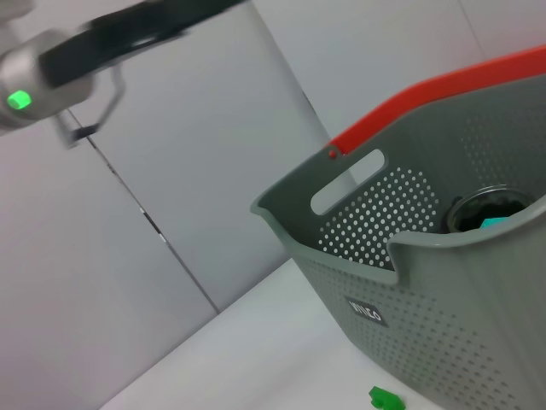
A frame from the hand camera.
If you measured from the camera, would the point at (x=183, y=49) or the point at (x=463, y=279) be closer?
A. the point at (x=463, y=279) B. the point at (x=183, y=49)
A
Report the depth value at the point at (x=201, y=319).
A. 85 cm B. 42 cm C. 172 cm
A
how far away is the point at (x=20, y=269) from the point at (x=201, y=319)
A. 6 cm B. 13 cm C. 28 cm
C
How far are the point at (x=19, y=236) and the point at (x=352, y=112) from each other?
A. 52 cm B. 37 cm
A
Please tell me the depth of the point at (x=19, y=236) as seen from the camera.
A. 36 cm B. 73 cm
B
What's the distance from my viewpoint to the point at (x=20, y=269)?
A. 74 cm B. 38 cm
A
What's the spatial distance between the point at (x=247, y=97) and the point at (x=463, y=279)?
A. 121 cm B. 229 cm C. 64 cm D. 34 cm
C
